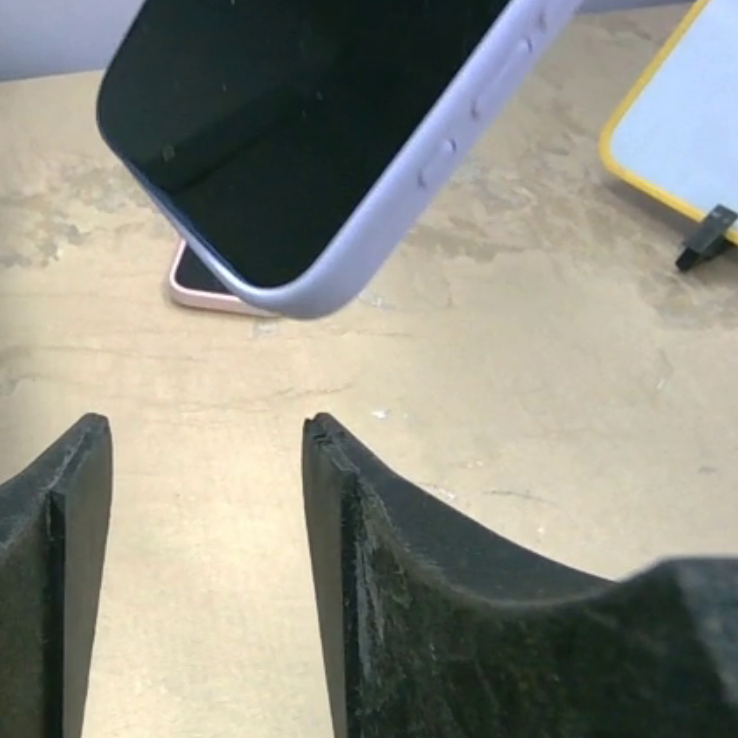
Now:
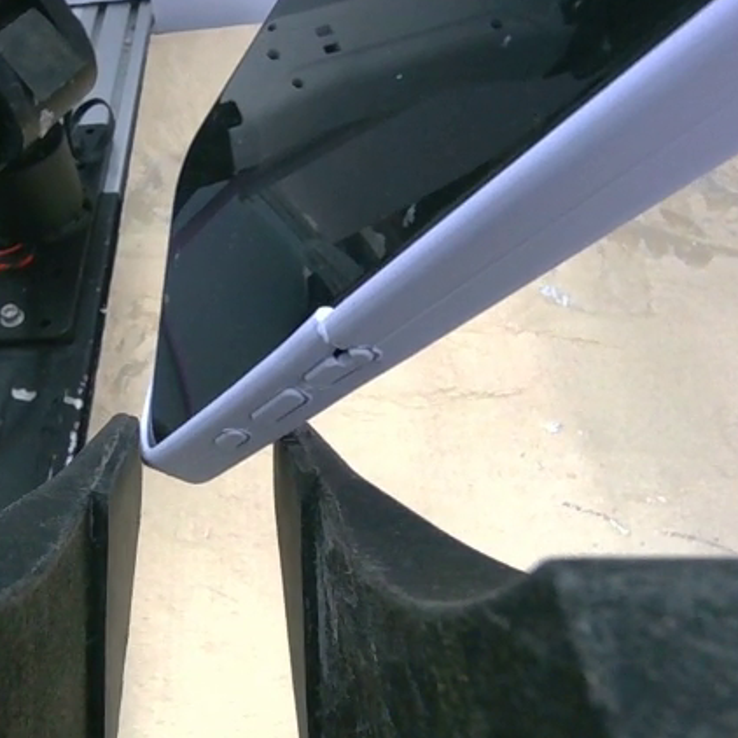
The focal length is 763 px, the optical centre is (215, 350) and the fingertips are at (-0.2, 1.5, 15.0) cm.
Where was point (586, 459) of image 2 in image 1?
[413, 437]
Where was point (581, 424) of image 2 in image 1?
[405, 407]
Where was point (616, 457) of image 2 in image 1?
[438, 432]
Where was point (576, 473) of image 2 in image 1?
[405, 450]
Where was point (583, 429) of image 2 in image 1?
[407, 412]
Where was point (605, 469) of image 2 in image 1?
[430, 444]
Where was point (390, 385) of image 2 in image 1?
[233, 393]
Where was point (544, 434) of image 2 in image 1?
[375, 420]
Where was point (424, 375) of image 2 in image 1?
[262, 380]
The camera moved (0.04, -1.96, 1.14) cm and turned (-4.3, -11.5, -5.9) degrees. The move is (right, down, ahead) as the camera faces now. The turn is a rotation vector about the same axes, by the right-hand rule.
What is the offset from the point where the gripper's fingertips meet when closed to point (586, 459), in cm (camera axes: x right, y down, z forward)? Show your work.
Same point in image 1: (413, 437)
Lens distortion: small
Corrected for the turn = (413, 437) rotated by (4.3, 11.5, 5.9) degrees = (578, 413)
Disparity in y = 413 - 459 = -46 px
Pixels from centre = 413 - 350 = 63 px
Depth = (focal length · move down - pixels from centre · move ahead) / disparity = (763 · (-1.96) - 63 · 1.14) / (-46) = (-1495.48 - 71.82) / (-46) = -1567.3 / (-46) = 34.1 cm
Right of the camera = (x - centre x) · depth / focal length = (586 - 215) · 34.1 / 763 = 16.6 cm
Down from the camera = (y - centre y) · depth / focal length = (459 - 350) · 34.1 / 763 = 4.9 cm
From the fingertips = (right, down, depth) - fingertips = (16.6, 4.9, 34.1) - (-0.2, 1.5, 15.0) = (16.8, 3.4, 19.1) cm
Between the fingers? no
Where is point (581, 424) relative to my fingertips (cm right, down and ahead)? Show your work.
Same point in image 1: (405, 407)
Lens distortion: small
Corrected for the turn = (405, 407) rotated by (4.3, 11.5, 5.9) degrees = (573, 380)
Disparity in y = 380 - 424 = -44 px
Pixels from centre = 380 - 350 = 30 px
Depth = (focal length · move down - pixels from centre · move ahead) / disparity = (763 · (-1.96) - 30 · 1.14) / (-44) = (-1495.48 - 34.2) / (-44) = -1529.68 / (-44) = 34.8 cm
Right of the camera = (x - centre x) · depth / focal length = (581 - 215) · 34.8 / 763 = 16.7 cm
Down from the camera = (y - centre y) · depth / focal length = (424 - 350) · 34.8 / 763 = 3.4 cm
From the fingertips = (right, down, depth) - fingertips = (16.7, 3.4, 34.8) - (-0.2, 1.5, 15.0) = (16.9, 1.9, 19.8) cm
Between the fingers? no
